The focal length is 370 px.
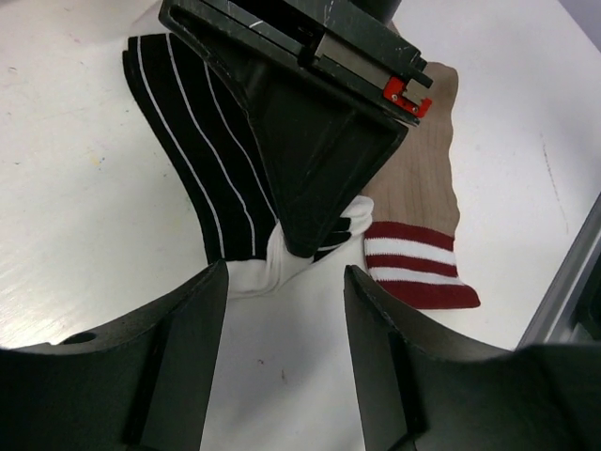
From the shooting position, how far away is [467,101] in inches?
12.67

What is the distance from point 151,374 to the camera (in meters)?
0.08

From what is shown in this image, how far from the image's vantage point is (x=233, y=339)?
0.618 ft

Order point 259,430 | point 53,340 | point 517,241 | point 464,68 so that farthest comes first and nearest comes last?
point 464,68 > point 517,241 > point 259,430 > point 53,340

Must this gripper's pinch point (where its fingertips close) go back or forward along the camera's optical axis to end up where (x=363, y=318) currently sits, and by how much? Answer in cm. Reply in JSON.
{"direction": "back", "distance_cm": 4.5}

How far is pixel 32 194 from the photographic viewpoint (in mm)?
173

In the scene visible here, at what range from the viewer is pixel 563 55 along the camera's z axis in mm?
415

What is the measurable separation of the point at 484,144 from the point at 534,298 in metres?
0.13

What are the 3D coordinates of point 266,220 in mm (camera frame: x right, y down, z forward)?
(-18, -4, 204)

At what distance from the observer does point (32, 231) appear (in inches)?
6.63

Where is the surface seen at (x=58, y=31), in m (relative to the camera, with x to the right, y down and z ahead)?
(-0.133, -0.108, 0.201)

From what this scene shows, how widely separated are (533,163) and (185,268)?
319 mm

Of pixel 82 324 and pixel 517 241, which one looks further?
pixel 517 241

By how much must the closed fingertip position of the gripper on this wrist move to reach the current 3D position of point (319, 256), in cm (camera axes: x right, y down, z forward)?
(1.7, -0.2, 5.5)

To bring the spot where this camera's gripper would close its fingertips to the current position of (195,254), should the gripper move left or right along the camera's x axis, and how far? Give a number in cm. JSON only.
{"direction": "left", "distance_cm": 4.9}

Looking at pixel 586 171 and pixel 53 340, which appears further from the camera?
pixel 586 171

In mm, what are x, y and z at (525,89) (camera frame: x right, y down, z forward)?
(227, -138, 364)

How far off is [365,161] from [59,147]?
152 millimetres

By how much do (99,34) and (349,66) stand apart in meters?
0.17

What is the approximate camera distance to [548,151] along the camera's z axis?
0.35 metres

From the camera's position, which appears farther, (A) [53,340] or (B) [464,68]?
(B) [464,68]

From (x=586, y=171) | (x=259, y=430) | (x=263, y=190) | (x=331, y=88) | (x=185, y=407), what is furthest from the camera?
(x=586, y=171)

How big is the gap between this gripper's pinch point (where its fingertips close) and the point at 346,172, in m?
0.05

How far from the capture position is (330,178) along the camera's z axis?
0.16m

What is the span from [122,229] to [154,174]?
0.114ft

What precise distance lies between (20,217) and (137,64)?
0.10 m

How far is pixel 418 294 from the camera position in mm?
219
